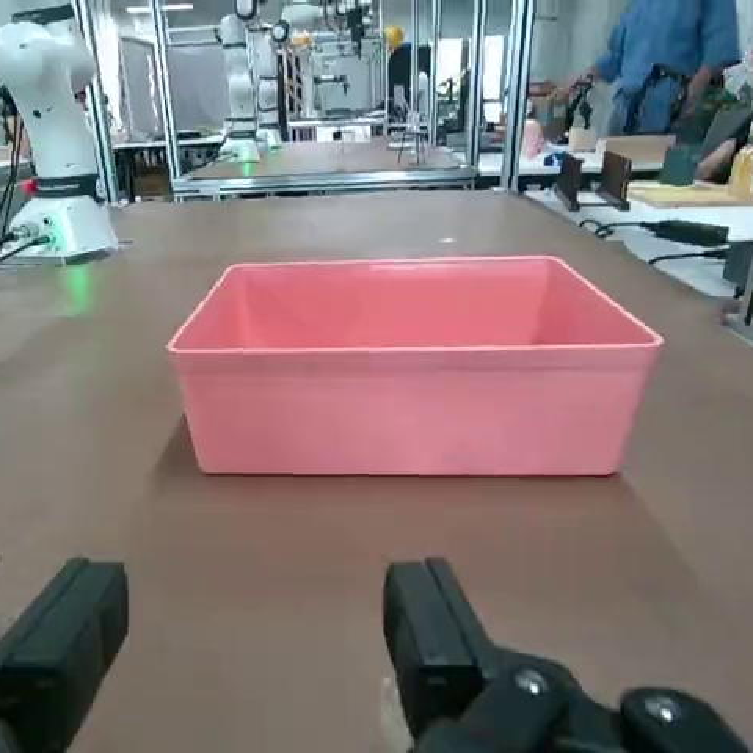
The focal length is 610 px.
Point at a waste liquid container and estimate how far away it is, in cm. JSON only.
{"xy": [410, 416], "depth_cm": 40.7}
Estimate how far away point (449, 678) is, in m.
0.103
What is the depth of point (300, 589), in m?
0.338
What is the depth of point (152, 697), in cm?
28.0
